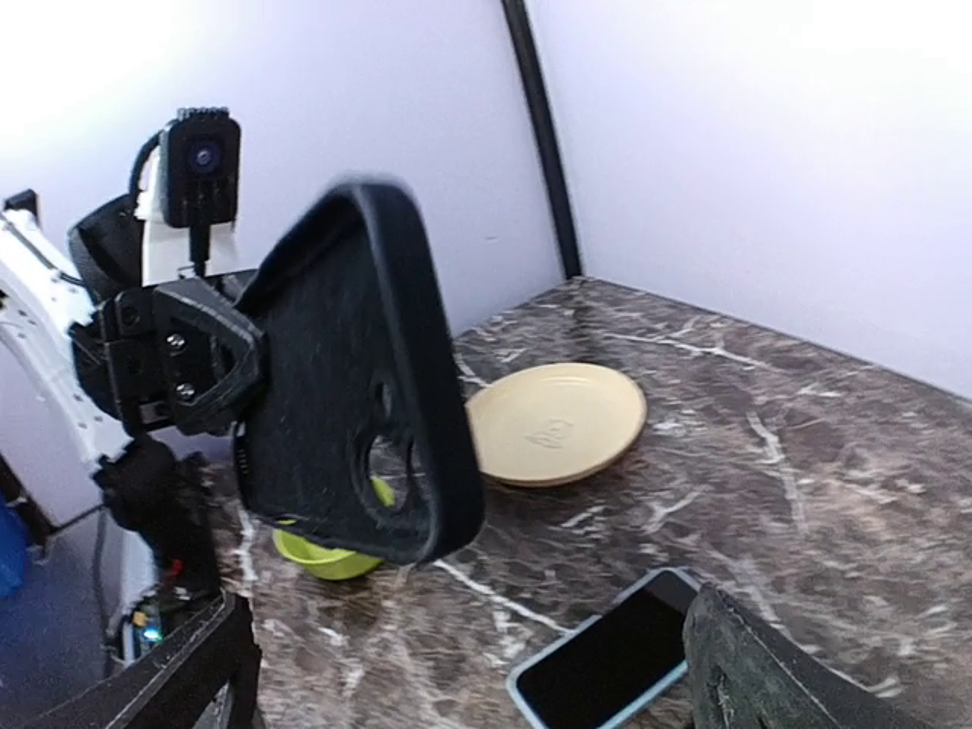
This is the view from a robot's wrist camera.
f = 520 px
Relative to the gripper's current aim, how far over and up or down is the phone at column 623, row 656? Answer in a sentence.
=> The lateral and vertical move bringing the gripper in line with the phone at column 623, row 656 is 100 mm to the right and 218 mm down.
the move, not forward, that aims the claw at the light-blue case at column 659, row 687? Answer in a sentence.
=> The alignment correction needed for the light-blue case at column 659, row 687 in the gripper's frame is 119 mm to the right and 215 mm down.
